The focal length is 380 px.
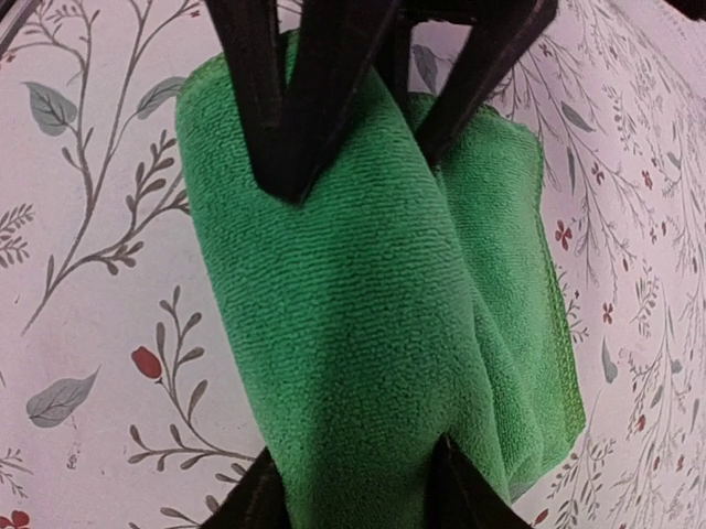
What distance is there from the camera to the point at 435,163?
0.12 m

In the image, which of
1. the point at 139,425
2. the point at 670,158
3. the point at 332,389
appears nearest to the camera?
the point at 332,389

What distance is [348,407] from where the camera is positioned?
72 millimetres

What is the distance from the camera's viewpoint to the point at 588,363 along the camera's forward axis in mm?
161

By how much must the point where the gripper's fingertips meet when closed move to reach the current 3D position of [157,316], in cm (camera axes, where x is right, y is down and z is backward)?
(-6.0, -3.6, -0.8)

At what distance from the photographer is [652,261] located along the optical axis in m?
0.20

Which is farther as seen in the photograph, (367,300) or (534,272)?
(534,272)

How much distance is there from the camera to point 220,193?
7.7cm

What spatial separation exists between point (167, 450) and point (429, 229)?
98 mm

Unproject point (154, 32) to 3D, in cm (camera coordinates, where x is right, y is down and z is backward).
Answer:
(-7.7, -8.9, -11.2)

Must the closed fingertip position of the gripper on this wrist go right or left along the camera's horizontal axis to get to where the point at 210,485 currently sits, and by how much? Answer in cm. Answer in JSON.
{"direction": "left", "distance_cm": 4.6}

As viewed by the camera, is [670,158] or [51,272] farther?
[670,158]

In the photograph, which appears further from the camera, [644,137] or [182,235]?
[644,137]

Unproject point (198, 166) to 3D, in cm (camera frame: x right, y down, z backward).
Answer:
(-3.6, -2.2, -7.9)

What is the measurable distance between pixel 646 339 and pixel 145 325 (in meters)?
0.27

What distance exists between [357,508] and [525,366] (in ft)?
0.27

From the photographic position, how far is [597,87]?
21.3 centimetres

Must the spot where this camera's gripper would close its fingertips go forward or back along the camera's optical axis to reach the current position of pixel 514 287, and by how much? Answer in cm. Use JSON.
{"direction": "forward", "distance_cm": 3.3}

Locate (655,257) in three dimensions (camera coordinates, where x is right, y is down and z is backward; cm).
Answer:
(21.1, -0.3, -20.5)

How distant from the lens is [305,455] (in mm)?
71

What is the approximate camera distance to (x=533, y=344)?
0.419 feet

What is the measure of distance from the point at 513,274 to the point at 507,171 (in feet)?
0.13

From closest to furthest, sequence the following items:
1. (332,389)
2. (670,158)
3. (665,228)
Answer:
(332,389), (665,228), (670,158)

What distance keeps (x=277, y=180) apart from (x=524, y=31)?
85 millimetres

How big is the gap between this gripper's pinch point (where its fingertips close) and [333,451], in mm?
26

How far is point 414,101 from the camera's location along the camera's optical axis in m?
0.13

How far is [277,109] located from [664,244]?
28.7 centimetres
